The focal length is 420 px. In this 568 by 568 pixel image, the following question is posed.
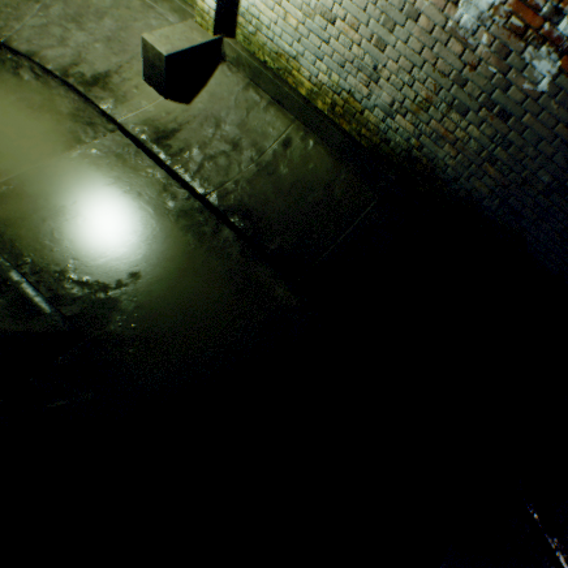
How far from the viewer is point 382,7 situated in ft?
11.3

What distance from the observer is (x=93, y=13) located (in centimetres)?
503

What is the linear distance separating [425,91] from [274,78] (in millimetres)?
1753

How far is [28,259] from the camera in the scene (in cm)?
376

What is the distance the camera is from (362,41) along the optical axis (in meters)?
3.73

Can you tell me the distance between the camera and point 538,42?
280 cm

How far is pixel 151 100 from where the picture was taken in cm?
475

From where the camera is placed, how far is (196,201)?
175 inches

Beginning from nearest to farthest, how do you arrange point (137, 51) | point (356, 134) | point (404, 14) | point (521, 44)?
point (521, 44) → point (404, 14) → point (356, 134) → point (137, 51)

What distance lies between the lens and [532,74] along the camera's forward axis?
2946mm

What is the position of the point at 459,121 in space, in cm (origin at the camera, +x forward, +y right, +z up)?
(355, 158, 146)

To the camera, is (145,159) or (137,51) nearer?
(145,159)

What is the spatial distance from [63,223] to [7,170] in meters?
0.75

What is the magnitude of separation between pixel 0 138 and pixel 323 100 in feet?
10.3

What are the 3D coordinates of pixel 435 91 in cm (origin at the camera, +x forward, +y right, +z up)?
(354, 136, 171)

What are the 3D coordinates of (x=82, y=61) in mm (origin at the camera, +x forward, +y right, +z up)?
(4813, -2141, 2426)

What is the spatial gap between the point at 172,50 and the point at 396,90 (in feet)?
7.63

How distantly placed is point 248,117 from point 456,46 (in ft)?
7.68

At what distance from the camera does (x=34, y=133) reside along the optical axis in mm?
4387

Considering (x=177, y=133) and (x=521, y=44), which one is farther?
(x=177, y=133)

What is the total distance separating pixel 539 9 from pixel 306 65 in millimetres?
2257

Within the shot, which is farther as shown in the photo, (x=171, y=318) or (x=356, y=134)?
(x=356, y=134)

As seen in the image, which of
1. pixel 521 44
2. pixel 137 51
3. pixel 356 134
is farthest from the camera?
pixel 137 51
